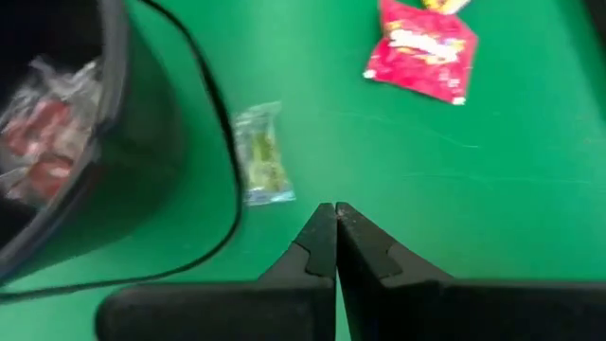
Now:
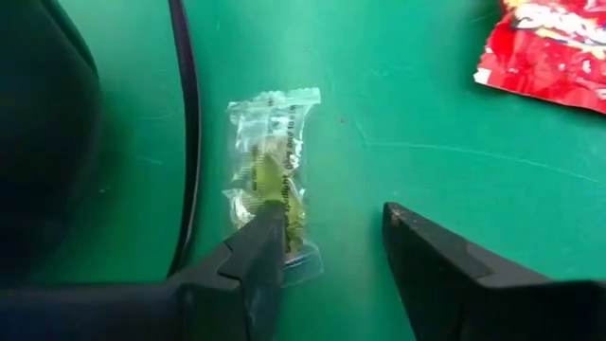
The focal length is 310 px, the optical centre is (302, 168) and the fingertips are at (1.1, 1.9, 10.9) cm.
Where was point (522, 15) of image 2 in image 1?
[393, 37]
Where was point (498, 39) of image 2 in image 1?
[379, 52]
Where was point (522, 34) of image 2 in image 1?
[391, 50]
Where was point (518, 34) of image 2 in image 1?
[389, 49]
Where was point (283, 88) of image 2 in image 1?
[261, 102]
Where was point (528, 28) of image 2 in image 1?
[395, 47]
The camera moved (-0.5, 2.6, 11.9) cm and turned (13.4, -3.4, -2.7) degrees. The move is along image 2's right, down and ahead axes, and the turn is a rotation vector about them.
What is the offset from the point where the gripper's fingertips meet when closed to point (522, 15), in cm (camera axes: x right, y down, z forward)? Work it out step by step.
In image 1: (393, 37)
Lens distortion: small
Corrected for the turn = (393, 37) rotated by (-13.4, 3.4, 2.7) degrees = (411, 119)
Disparity in x = 411 - 522 = -111 px
Pixels from centre = 411 - 302 = 109 px
Depth = (focal length * move right - pixels from centre * move ahead) / disparity = (310 * (-0.5) - 109 * 11.9) / (-111) = (-155 - 1297.1) / (-111) = -1452.1 / (-111) = 13.1 cm
Right of the camera ≈ 9.4 cm
Down from the camera ≈ -6.5 cm
From the fingertips = (right, down, depth) - fingertips = (9.4, -6.5, 13.1) - (1.1, 1.9, 10.9) = (8.3, -8.4, 2.2) cm
Between the fingers? no
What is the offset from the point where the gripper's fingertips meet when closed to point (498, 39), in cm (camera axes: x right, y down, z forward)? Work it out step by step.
In image 1: (379, 52)
Lens distortion: small
Corrected for the turn = (379, 52) rotated by (-13.4, 3.4, 2.7) degrees = (398, 132)
Disparity in x = 398 - 498 = -100 px
Pixels from centre = 398 - 302 = 96 px
Depth = (focal length * move right - pixels from centre * move ahead) / disparity = (310 * (-0.5) - 96 * 11.9) / (-100) = (-155 - 1142.4) / (-100) = -1297.4 / (-100) = 13.0 cm
Right of the camera = (x - centre x) * depth / focal length = (498 - 302) * 13.0 / 310 = 8.2 cm
Down from the camera = (y - centre y) * depth / focal length = (39 - 168) * 13.0 / 310 = -5.4 cm
From the fingertips = (right, down, depth) - fingertips = (8.2, -5.4, 13.0) - (1.1, 1.9, 10.9) = (7.1, -7.3, 2.1) cm
Between the fingers? no
